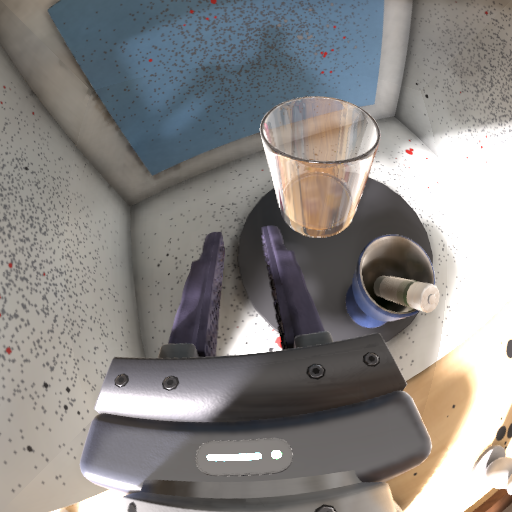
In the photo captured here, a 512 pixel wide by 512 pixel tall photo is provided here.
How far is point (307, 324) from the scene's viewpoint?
0.268 ft

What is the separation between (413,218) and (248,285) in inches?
6.58

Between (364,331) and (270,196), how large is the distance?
150mm

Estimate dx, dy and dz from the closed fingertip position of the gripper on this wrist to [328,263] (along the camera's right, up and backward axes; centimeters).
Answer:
(6.8, -1.7, -2.7)

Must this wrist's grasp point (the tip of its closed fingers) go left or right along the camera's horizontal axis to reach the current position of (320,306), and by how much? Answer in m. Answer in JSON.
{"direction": "right", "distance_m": 0.059}

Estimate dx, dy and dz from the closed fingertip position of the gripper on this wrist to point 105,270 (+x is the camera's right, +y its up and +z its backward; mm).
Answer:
(-129, -24, -26)

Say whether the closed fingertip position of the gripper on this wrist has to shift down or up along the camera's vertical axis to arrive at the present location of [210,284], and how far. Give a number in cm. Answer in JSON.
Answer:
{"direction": "down", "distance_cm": 2.4}

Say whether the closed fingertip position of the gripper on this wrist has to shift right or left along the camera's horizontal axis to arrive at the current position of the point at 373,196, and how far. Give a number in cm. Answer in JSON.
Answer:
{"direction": "right", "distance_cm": 12.4}

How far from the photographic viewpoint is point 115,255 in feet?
0.720

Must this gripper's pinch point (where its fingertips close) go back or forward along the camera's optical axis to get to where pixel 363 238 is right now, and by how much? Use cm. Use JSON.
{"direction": "forward", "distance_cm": 3.0}

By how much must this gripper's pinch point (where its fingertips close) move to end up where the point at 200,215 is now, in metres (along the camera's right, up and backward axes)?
(-0.052, 0.033, -0.091)

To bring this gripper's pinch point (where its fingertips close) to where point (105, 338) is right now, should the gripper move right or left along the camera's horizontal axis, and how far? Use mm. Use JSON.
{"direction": "left", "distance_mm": 109}

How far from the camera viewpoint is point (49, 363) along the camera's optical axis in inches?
3.75

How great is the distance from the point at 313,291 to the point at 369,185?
0.412 ft

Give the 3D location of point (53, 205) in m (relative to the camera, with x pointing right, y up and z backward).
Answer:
(-0.159, 0.040, -0.142)

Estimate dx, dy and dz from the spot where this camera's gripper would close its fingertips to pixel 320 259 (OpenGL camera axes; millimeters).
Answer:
(62, -14, -29)

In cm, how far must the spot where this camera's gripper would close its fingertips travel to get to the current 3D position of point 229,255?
6.7

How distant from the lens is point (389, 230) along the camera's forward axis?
19.7cm

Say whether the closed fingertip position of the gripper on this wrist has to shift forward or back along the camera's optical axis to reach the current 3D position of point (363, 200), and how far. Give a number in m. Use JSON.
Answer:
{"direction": "forward", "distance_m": 0.047}

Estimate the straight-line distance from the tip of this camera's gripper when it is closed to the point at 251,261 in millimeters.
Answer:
43
